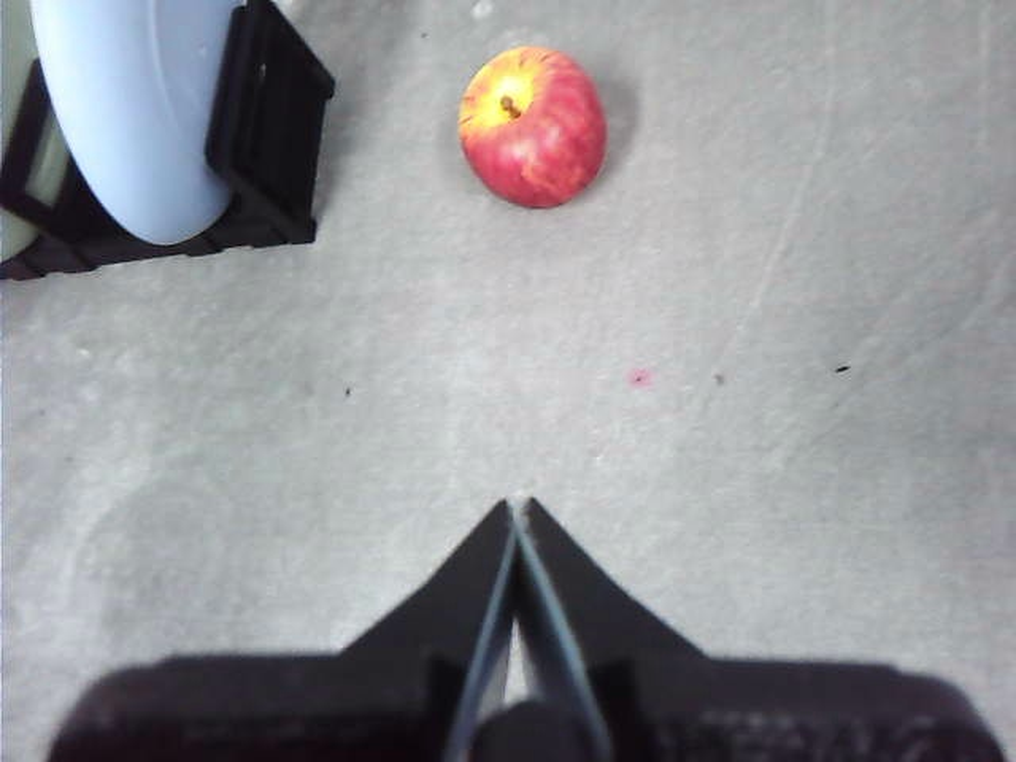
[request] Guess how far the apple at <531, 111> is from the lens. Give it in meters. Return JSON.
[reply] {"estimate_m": 0.342}
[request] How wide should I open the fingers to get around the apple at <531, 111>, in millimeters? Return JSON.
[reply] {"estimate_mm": 72}
